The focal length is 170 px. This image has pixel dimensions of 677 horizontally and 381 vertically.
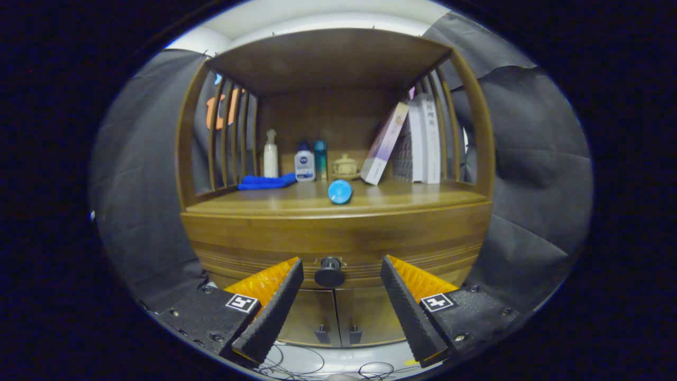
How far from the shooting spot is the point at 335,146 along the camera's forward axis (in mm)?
533

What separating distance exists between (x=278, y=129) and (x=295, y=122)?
65 millimetres

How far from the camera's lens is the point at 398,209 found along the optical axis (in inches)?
8.04

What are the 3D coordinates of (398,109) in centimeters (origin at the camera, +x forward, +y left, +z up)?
(33.8, -12.9, 22.4)

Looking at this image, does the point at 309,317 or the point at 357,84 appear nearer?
the point at 309,317

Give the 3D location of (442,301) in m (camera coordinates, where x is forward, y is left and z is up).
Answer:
(0.060, -0.054, -0.068)

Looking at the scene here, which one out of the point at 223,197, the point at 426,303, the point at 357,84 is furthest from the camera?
the point at 357,84

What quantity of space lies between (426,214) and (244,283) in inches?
8.39

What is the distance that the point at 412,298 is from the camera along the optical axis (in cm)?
7.5

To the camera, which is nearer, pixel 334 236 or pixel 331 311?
pixel 334 236

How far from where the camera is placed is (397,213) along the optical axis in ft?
0.655

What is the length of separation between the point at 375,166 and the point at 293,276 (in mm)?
308

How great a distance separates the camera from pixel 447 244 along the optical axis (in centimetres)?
21.3

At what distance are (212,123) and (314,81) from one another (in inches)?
13.35

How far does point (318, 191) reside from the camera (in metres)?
0.335

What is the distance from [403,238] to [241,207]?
9.41 inches

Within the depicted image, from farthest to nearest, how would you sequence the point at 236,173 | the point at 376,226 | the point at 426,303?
the point at 236,173 → the point at 376,226 → the point at 426,303

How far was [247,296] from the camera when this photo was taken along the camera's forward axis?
0.239 feet

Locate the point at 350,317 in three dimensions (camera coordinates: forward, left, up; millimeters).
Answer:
(247, -14, -283)

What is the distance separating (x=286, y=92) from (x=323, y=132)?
0.230 metres

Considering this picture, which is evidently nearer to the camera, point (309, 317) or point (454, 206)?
point (454, 206)

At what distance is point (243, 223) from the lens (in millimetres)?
202

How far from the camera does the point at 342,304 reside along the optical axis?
23.7 cm
